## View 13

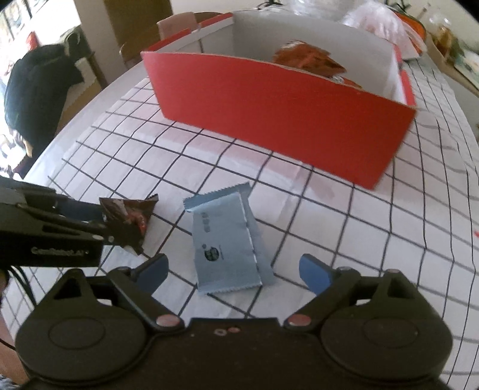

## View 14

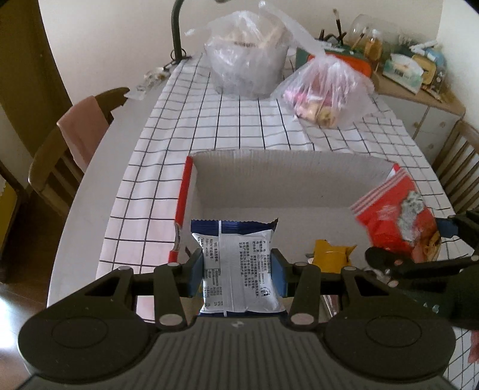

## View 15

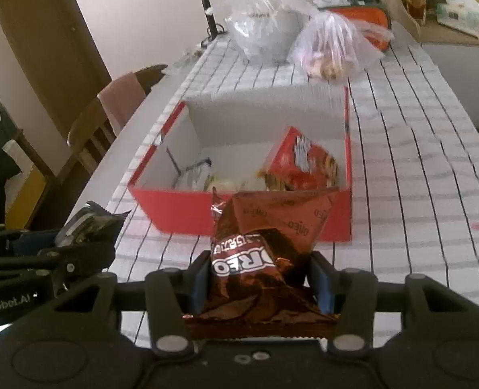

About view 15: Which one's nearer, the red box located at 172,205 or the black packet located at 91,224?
The black packet.

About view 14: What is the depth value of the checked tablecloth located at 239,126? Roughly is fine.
Roughly 459 millimeters.

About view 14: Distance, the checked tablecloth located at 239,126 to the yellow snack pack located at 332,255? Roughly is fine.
Roughly 326 millimeters.

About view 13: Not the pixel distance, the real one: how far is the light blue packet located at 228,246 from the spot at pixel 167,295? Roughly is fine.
Roughly 66 millimeters.

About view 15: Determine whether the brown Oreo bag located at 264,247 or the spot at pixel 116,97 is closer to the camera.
The brown Oreo bag located at 264,247.

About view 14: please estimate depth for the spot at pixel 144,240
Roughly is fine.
Roughly 309 millimeters.

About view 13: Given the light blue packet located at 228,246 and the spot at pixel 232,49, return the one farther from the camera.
The spot at pixel 232,49.

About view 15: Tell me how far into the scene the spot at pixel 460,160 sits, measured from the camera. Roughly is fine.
Roughly 378 millimeters.

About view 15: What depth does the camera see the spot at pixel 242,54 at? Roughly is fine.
Roughly 784 millimeters.

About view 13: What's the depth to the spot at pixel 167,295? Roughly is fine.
Roughly 170 millimeters.

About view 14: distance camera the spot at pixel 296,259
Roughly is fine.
Roughly 290 millimeters.

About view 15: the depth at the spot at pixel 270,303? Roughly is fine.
Roughly 114 millimeters.

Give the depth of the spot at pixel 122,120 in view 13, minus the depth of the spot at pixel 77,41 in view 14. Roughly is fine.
-278 millimeters.

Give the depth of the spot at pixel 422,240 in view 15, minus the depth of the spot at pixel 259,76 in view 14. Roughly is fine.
-153 millimeters.

